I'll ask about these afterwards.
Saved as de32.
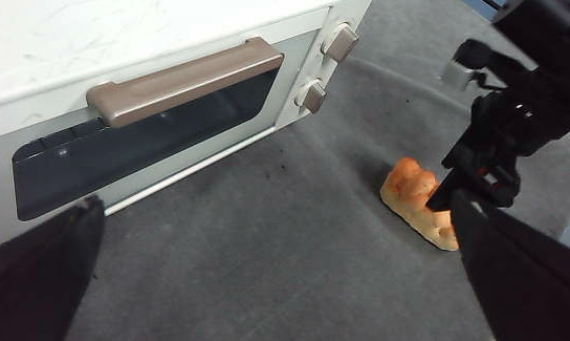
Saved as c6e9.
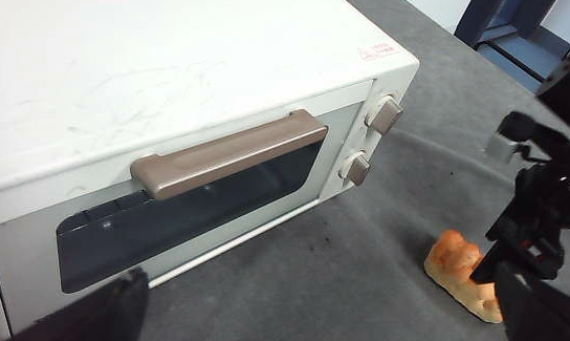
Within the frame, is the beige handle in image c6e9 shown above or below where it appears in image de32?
below
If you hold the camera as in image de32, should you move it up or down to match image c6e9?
up
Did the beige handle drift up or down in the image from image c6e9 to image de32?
up
